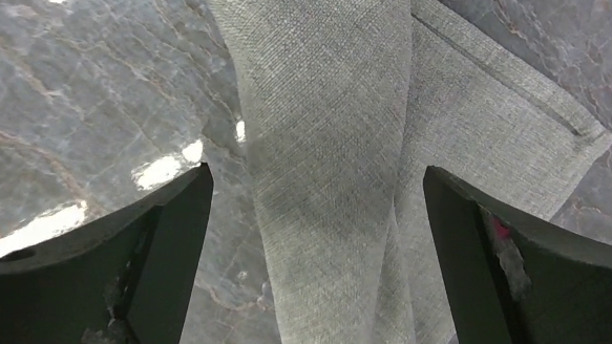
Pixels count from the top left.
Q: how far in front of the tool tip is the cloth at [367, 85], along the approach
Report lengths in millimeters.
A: Around 18 millimeters to go.
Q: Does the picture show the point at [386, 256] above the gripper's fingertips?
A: No.
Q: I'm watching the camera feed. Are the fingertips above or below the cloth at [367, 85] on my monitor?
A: The fingertips appear below the cloth at [367, 85] in the camera image.
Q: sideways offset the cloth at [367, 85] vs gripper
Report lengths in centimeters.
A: That's 1.7 centimeters to the right.
